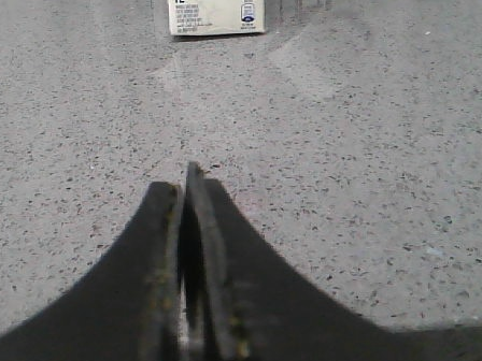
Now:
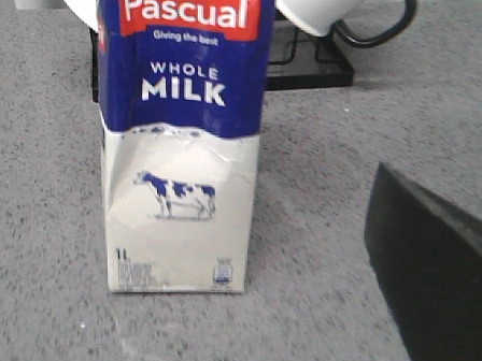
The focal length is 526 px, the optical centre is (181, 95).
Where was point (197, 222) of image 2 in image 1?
out of view
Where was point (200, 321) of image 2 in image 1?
[234, 45]
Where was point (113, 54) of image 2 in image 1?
out of view
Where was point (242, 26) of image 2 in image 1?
out of view
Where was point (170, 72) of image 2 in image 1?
out of view
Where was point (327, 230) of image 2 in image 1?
[325, 12]
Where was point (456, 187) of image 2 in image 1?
out of view
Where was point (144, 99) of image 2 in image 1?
out of view
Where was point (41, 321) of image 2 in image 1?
[126, 53]
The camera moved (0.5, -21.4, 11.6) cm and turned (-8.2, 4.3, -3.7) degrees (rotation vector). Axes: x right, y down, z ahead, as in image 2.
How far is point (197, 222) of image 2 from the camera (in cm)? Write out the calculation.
In image 1: out of view, so can't triangulate
Estimated depth ≈ 25.9 cm
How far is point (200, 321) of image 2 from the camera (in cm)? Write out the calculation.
In image 1: (234, 45)
Lens distortion: small
Corrected for the turn = (234, 45) rotated by (8.2, -4.3, 3.7) degrees = (201, -30)
Shift in y = -30 − 321 = -351 px
Pixels from centre = -30 − 95 = -125 px
Depth = (focal length × move down − pixels from centre × move ahead) ÷ shift = (526 × (-21.4) − (-125) × 11.6) ÷ (-351) = (-11256.4 − (-1450)) ÷ (-351) = -9806.4 ÷ (-351) = 27.9 cm
